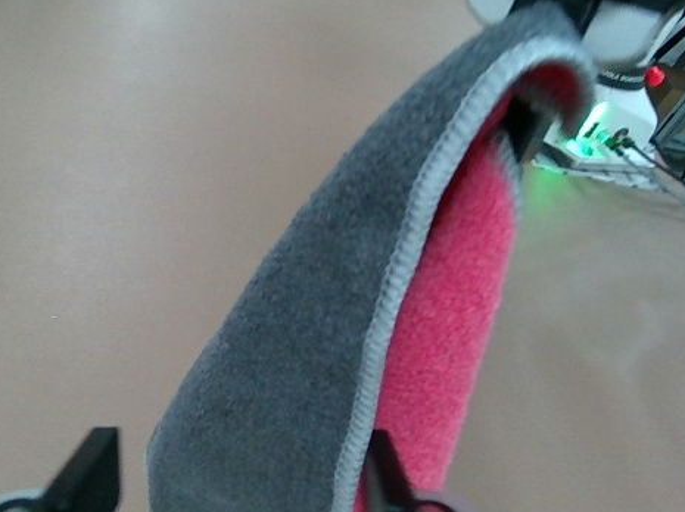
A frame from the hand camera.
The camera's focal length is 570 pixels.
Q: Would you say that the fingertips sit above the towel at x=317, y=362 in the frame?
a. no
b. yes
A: a.
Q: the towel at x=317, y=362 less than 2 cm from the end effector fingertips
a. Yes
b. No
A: b.
